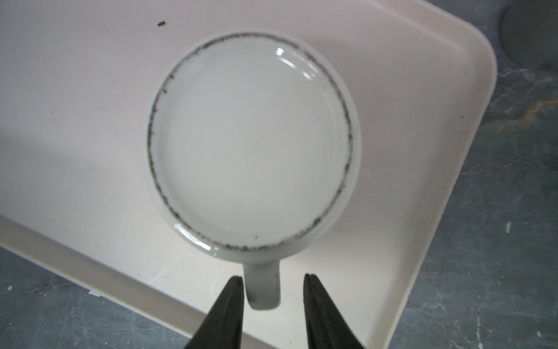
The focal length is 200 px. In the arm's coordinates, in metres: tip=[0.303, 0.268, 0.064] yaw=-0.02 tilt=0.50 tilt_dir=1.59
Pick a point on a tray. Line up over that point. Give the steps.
Tray: at (88, 57)
Going straight down, the gripper lands at: (270, 285)
Error right in the picture: about -0.137 m
Error up in the picture: about 0.133 m
Picture right, in the arm's axes = (cos(yaw), sin(yaw)) = (cos(-0.02), sin(-0.02)) = (1.000, -0.020)
Picture up, in the arm's axes = (-sin(yaw), cos(yaw)) = (0.020, 1.000)
Move = error right * picture right + error up * picture up = -0.137 * (1.000, -0.020) + 0.133 * (0.020, 1.000) = (-0.134, 0.136) m
Target = tip + move = (0.303, 0.268) + (-0.134, 0.136) = (0.169, 0.404) m
Length of the move = sqrt((-0.134)^2 + 0.136^2) = 0.191 m
Already lined up (within 0.02 m)? 0.191 >= 0.02, so no
